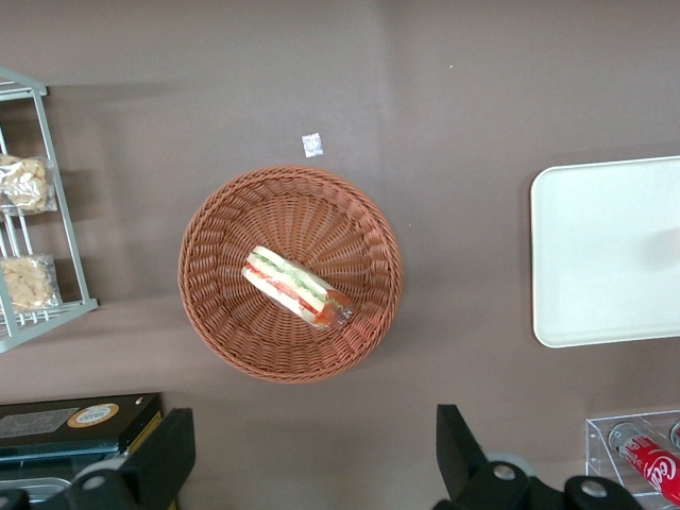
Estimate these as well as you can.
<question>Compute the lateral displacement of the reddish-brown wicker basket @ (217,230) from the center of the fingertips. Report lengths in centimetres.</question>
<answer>Approximately 15.7 centimetres to the left.</answer>
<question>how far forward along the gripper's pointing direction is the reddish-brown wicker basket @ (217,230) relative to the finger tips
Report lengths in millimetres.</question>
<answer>Estimated 410 millimetres.</answer>
